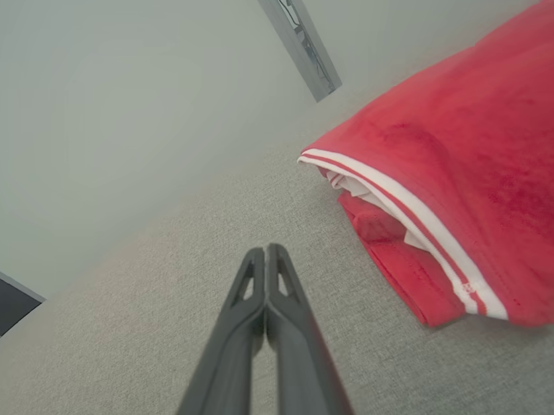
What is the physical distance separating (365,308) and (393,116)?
121mm

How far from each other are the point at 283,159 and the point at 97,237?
2.064 feet

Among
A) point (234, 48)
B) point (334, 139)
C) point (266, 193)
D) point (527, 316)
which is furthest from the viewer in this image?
point (234, 48)

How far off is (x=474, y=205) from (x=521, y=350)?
67 millimetres

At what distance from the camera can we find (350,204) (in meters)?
0.231

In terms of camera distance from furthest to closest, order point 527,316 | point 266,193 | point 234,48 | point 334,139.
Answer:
point 234,48, point 266,193, point 334,139, point 527,316

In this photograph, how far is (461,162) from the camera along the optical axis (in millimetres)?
171

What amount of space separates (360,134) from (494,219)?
10.1 centimetres

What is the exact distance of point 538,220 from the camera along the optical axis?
0.482ft

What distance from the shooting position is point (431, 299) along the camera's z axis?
17.6 centimetres

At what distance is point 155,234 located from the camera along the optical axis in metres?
0.428

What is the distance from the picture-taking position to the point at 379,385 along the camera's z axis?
167 mm

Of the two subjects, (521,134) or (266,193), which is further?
(266,193)

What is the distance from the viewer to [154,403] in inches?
9.01

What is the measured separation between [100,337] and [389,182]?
0.322 m

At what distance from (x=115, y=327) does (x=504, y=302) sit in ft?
1.080

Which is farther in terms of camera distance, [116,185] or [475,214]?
[116,185]

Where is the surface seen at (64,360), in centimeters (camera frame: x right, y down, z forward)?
(-23.6, 17.1, 34.9)

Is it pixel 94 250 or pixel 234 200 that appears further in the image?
pixel 94 250

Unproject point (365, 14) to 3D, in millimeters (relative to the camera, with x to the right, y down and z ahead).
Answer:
(175, -382, 638)

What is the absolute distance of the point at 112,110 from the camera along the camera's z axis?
0.637 metres

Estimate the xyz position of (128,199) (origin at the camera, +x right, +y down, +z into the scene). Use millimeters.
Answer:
(-350, -18, 747)

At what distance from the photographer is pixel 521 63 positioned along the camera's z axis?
0.162 metres
